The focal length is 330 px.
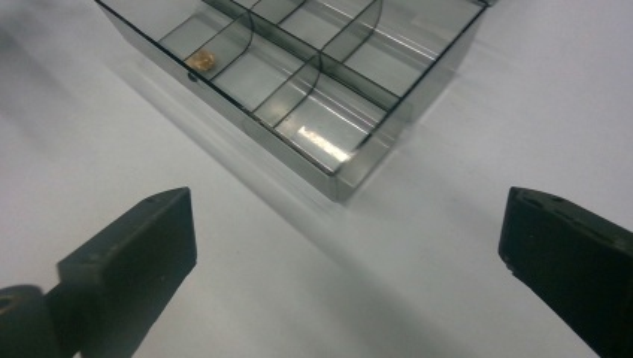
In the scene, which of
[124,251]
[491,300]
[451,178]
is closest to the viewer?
[124,251]

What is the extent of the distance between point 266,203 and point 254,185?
0.01 metres

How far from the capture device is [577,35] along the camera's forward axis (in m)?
0.20

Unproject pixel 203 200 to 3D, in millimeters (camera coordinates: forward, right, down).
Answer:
(175, -60, 12)

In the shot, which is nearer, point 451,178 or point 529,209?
point 529,209

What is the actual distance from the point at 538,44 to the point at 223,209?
0.21 metres

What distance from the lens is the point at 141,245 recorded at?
66mm

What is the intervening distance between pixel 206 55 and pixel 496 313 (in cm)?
21.7

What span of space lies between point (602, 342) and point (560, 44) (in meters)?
0.20

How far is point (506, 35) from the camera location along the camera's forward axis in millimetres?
206

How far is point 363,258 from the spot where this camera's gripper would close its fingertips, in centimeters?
5.5

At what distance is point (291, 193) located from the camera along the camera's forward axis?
17.2 cm

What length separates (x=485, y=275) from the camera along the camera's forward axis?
0.15 meters

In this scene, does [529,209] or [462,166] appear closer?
[529,209]

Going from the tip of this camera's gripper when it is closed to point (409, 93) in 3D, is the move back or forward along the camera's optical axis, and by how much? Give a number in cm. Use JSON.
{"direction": "forward", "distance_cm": 2.6}

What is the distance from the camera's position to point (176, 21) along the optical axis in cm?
24.0

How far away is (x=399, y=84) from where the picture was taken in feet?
0.64

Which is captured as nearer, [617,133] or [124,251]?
[124,251]

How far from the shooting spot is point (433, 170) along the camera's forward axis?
0.559 ft

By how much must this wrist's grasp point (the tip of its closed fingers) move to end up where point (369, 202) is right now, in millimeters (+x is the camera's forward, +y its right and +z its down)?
(54, 19, 6)

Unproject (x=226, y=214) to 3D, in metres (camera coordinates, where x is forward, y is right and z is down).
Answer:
(0.170, -0.047, 0.019)

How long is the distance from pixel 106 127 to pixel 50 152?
36mm

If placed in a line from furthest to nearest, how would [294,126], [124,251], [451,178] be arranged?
1. [294,126]
2. [451,178]
3. [124,251]

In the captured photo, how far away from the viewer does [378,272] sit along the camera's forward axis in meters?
0.15

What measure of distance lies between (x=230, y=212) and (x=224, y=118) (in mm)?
61

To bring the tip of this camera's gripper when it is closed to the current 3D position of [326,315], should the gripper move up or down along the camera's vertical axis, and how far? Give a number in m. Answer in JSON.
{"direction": "down", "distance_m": 0.055}

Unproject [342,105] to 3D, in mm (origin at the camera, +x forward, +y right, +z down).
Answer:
(190, 16, -43)
